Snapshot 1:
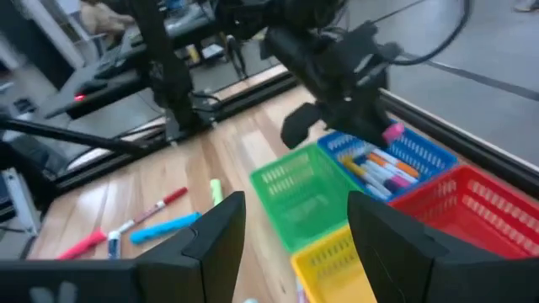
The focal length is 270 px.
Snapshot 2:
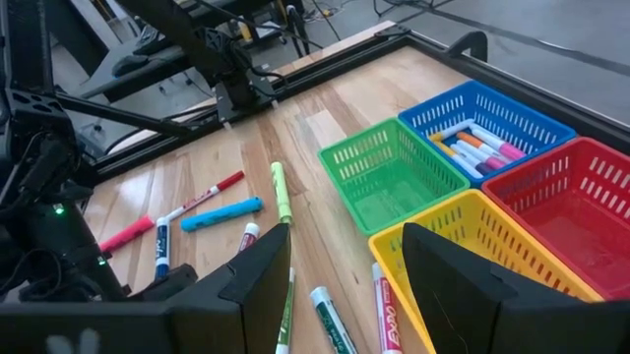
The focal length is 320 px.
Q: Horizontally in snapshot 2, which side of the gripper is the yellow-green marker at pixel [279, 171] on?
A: left
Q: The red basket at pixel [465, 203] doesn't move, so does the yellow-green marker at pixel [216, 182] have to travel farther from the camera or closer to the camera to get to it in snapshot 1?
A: closer
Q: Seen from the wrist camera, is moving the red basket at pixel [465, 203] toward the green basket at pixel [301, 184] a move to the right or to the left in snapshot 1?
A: left
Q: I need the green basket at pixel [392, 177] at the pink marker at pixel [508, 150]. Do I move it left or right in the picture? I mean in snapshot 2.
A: right
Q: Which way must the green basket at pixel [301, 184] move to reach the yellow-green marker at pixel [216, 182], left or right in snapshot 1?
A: left
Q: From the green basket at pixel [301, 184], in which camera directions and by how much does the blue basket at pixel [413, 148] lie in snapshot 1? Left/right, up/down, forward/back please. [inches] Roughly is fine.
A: 6 inches right; 2 inches up; 2 inches back
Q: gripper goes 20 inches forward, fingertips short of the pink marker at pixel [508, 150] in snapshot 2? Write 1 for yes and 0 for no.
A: 0
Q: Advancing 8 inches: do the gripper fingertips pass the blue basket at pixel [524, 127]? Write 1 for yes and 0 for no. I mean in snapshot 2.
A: 0
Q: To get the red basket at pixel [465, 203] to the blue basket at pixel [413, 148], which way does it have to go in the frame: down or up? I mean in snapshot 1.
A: up
